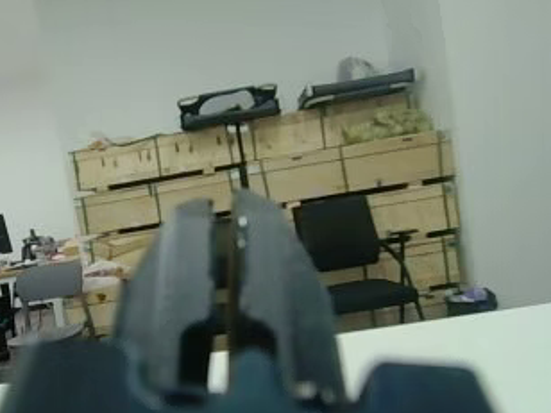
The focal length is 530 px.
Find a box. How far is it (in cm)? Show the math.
Location: (306, 176)
Edge pixels: (267, 183), (341, 170)
Span in the image = sqrt((341 - 267)**2 + (183 - 170)**2) = 75 px
Actual span ~ 49.2 cm
Distance = focal length * actual span / span in the image = 530 * 49.2 / 75 = 347.7 cm
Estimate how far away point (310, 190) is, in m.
3.499
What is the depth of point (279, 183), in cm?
352.3
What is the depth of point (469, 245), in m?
2.987
